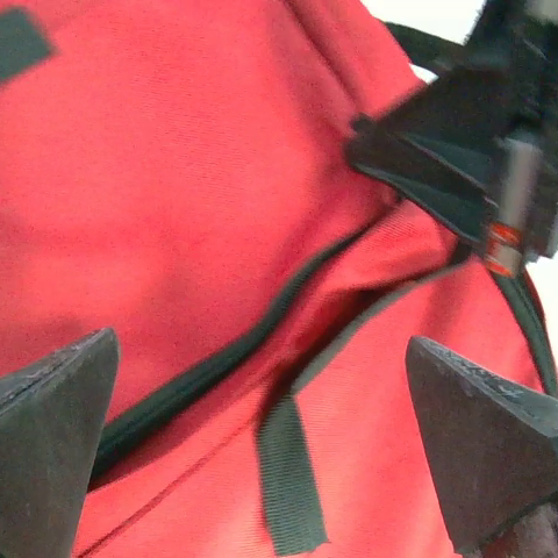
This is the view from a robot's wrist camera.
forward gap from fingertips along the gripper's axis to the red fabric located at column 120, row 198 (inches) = 3.0
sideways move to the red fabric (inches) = left by 2.3
